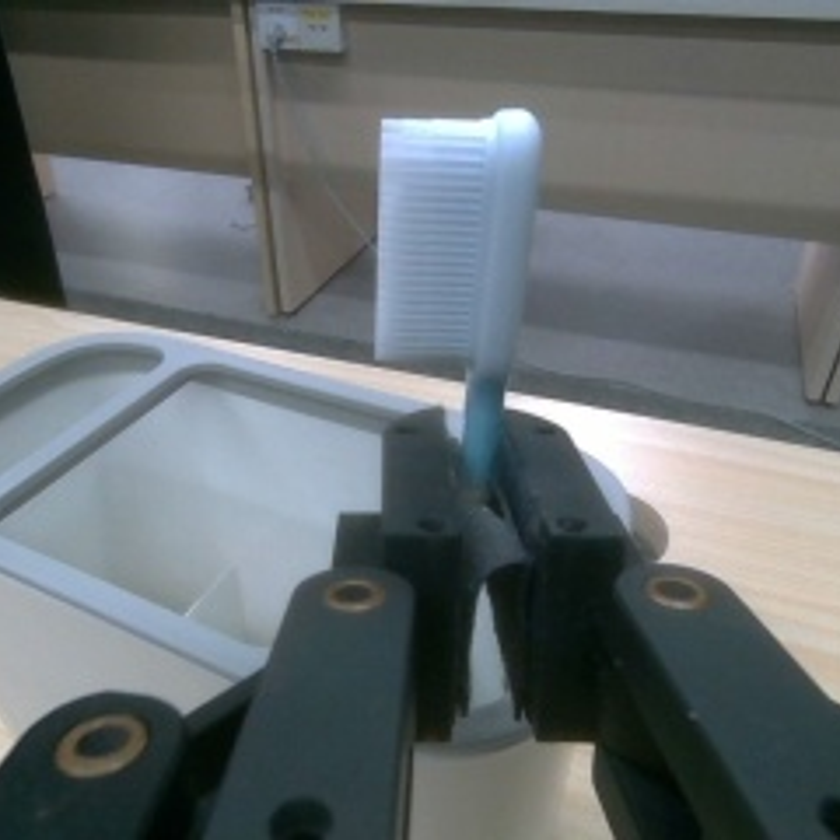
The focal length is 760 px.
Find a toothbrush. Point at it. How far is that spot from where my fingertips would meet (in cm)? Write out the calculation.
Where the fingertips would meet: pixel (458, 464), depth: about 11.2 cm
Toothbrush: pixel (463, 225), depth: about 8.7 cm
Forward = object depth - fingertip depth = 8.7 - 11.2 = -2.5 cm
Right of the fingertips: about -0.1 cm
Down from the fingertips: about -2.9 cm
Distance = sqrt(forward^2 + right^2 + down^2) = sqrt((-2.5)^2 + (-0.1)^2 + (-2.9)^2) = 3.8 cm
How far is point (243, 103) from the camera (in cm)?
152.2
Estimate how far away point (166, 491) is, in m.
0.20
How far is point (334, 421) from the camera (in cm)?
18.5
